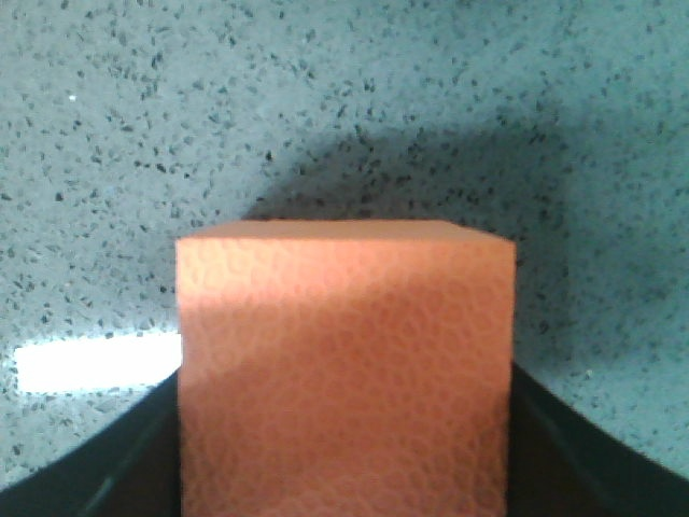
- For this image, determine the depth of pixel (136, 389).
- 0.158 meters
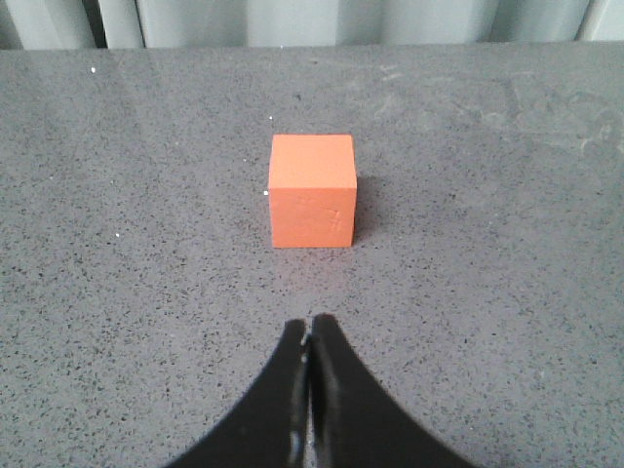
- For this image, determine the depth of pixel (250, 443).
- 0.067 meters
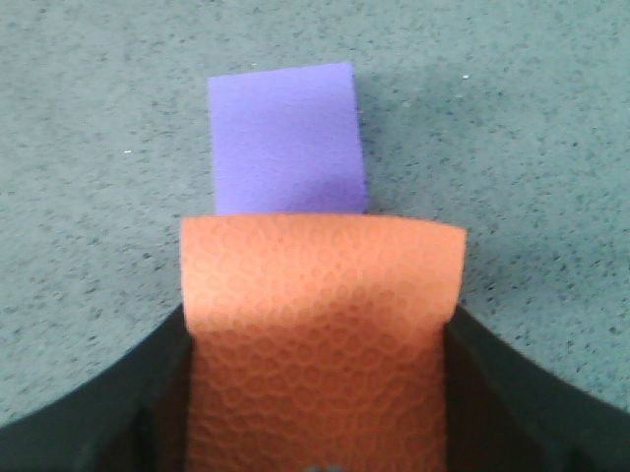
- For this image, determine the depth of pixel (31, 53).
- 0.273 meters
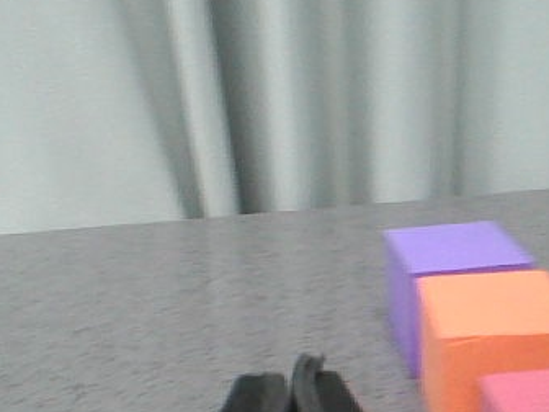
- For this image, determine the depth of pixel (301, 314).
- 0.479 meters
